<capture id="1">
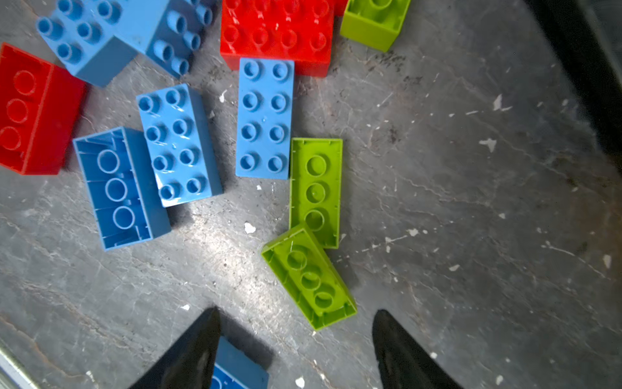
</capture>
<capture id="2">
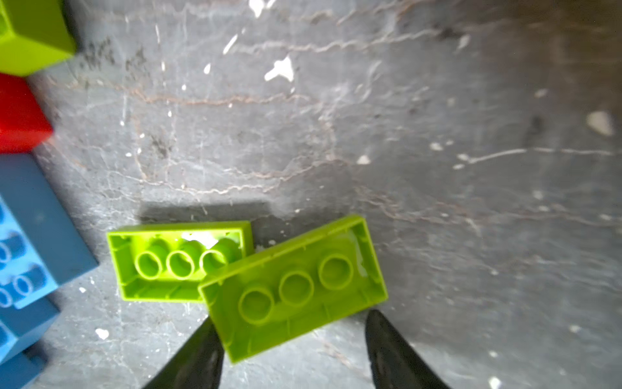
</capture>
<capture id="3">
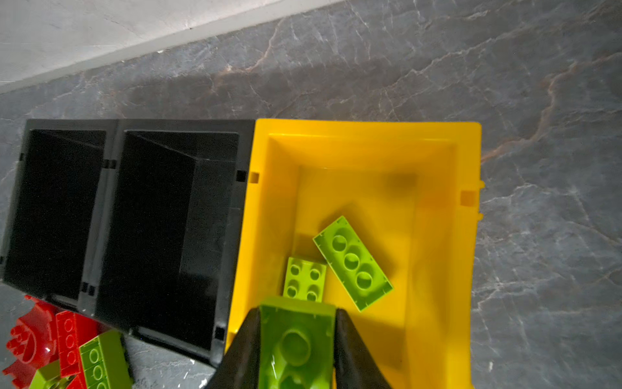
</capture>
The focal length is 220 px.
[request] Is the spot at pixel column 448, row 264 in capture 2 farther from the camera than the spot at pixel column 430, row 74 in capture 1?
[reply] no
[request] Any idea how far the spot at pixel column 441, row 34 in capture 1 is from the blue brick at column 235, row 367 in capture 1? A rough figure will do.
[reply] 240 millimeters
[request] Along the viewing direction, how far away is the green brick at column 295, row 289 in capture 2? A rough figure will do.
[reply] 83 millimeters
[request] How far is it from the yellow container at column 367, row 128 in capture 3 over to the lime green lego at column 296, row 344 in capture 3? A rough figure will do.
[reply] 99 millimeters
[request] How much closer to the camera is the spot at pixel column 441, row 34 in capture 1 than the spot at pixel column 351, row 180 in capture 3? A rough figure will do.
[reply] 51 millimeters
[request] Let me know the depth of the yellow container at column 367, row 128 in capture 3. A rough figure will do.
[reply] 117 millimeters
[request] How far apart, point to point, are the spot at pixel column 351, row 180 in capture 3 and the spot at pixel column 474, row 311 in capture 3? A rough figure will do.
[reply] 128 millimeters
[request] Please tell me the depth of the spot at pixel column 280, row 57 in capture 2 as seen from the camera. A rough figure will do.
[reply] 84 millimeters
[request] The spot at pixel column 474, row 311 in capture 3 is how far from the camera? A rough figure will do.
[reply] 160 millimeters
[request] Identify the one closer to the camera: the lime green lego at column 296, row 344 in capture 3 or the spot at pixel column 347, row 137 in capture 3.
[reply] the lime green lego at column 296, row 344 in capture 3
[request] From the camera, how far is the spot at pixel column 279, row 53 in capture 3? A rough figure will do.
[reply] 227 millimeters
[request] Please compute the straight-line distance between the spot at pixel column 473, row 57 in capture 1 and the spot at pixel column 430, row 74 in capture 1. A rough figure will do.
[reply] 28 millimeters
